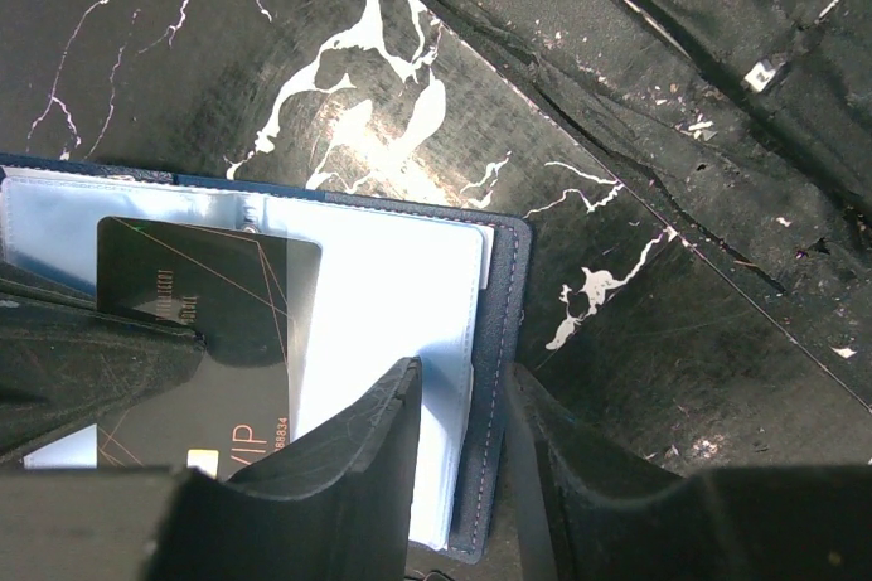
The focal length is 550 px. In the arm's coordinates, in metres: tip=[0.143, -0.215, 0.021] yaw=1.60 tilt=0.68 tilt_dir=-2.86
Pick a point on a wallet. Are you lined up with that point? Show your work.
Wallet: pixel (417, 257)
Spot straight below the gripper: (462, 368)
Error right in the picture: about -0.012 m
Error up in the picture: about 0.030 m
Picture right, in the arm's axes = (cos(yaw), sin(yaw)) = (cos(1.60), sin(1.60)) = (-0.029, 1.000)
Picture up, in the arm's axes = (-sin(yaw), cos(yaw)) = (-1.000, -0.029)
Move = error right * picture right + error up * picture up = -0.012 * (-0.029, 1.000) + 0.030 * (-1.000, -0.029) = (-0.030, -0.013) m
Goal = tip + move = (0.143, -0.215) + (-0.030, -0.013) = (0.113, -0.228) m
Distance to move = sqrt((-0.030)^2 + (-0.013)^2) = 0.033 m
Lined up (within 0.02 m)? 0.033 >= 0.02, so no
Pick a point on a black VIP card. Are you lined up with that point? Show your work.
Black VIP card: pixel (224, 282)
Spot straight below the gripper: (462, 368)
Error right in the picture: about -0.067 m
Error up in the picture: about 0.023 m
Picture right, in the arm's axes = (cos(yaw), sin(yaw)) = (cos(1.60), sin(1.60)) = (-0.029, 1.000)
Picture up, in the arm's axes = (-sin(yaw), cos(yaw)) = (-1.000, -0.029)
Move = error right * picture right + error up * picture up = -0.067 * (-0.029, 1.000) + 0.023 * (-1.000, -0.029) = (-0.021, -0.068) m
Goal = tip + move = (0.143, -0.215) + (-0.021, -0.068) = (0.122, -0.283) m
Distance to move = sqrt((-0.021)^2 + (-0.068)^2) = 0.071 m
Lined up (within 0.02 m)? 0.071 >= 0.02, so no
